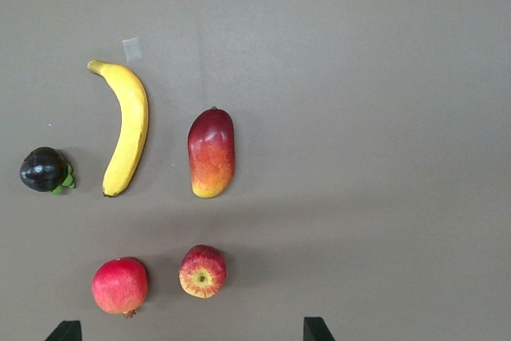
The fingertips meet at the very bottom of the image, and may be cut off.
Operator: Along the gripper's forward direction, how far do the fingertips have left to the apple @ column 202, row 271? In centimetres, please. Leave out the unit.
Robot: 34.3
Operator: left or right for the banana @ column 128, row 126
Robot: left
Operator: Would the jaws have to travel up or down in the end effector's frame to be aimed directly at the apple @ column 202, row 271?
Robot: down
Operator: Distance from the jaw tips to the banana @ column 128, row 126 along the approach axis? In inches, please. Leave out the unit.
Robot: 13.9
